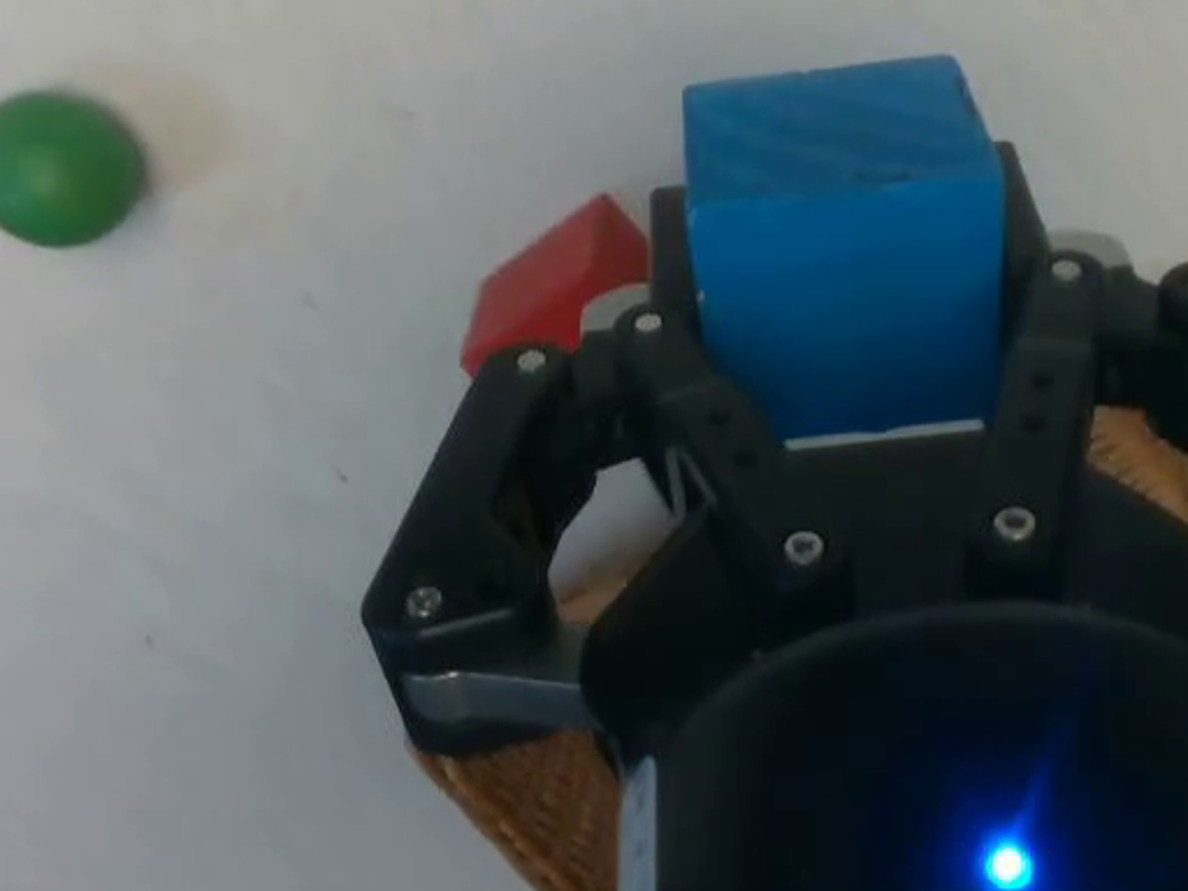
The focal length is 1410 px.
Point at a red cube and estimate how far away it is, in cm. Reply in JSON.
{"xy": [537, 295], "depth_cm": 38.9}
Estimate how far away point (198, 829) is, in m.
0.587
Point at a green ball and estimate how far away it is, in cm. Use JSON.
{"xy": [56, 170], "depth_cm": 37.7}
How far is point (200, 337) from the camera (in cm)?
44.9
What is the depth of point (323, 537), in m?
0.495
